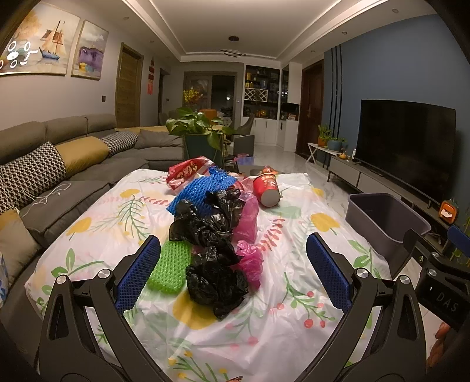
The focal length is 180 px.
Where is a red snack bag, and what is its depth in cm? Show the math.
Location: (188, 172)
Opposite edges: (167, 184), (204, 156)
Size in the image = sqrt((204 - 167)**2 + (184 - 156)**2) = 46 px
True size ~ 14.1 cm
Distance = focal length * true size / size in the image = 180 * 14.1 / 46 = 55.2 cm
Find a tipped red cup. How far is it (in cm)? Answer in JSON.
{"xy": [266, 189], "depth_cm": 42.5}
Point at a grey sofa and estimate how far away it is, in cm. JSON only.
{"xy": [95, 174], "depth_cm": 103.8}
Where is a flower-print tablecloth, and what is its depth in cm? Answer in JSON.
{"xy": [282, 294], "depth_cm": 21.5}
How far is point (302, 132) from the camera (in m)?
3.918
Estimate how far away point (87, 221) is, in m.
0.306
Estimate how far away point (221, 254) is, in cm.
20.6
